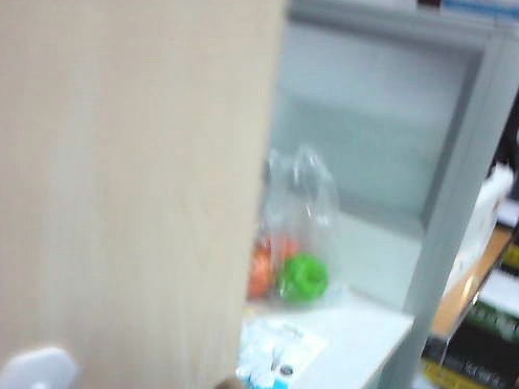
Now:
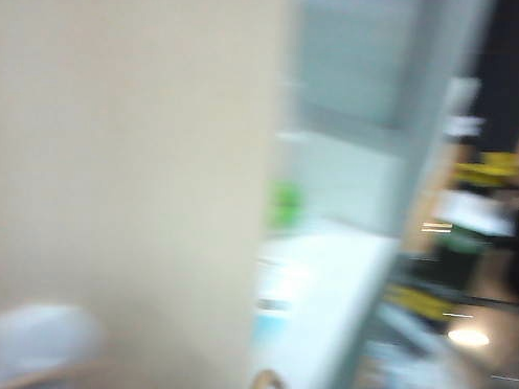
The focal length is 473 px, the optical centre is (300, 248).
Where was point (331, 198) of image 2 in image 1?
[360, 276]
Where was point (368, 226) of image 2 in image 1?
[394, 305]
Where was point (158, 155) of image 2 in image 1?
[140, 254]
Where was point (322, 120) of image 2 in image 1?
[354, 206]
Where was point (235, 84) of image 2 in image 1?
[205, 206]
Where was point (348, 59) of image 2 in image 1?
[379, 154]
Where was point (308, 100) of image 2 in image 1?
[342, 188]
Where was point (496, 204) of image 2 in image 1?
out of view
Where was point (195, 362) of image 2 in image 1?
out of view
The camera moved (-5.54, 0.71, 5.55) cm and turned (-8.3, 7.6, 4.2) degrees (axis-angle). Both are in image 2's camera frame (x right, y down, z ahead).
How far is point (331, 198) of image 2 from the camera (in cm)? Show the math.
Match in image 1: (360, 276)
Lens distortion: small
Without the rotation = (360, 276) rotated by (8.3, -7.6, -4.2) degrees = (296, 205)
Disparity in x = 296 - 331 = -35 px
Pixels from centre = 296 - 300 = -4 px
Depth = (focal length * move right - pixels from centre * move ahead) / disparity = (473 * (-5.54) - (-4) * 5.55) / (-35) = (-2620.42 - (-22.2)) / (-35) = -2598.22 / (-35) = 74.2 cm
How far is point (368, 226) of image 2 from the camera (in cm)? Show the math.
Match in image 1: (394, 305)
Lens distortion: small
Without the rotation = (394, 305) rotated by (8.3, -7.6, -4.2) degrees = (331, 231)
Disparity in x = 331 - 368 = -37 px
Pixels from centre = 331 - 300 = 31 px
Depth = (focal length * move right - pixels from centre * move ahead) / disparity = (473 * (-5.54) - 31 * 5.55) / (-37) = (-2620.42 - 172.05) / (-37) = -2792.47 / (-37) = 75.5 cm
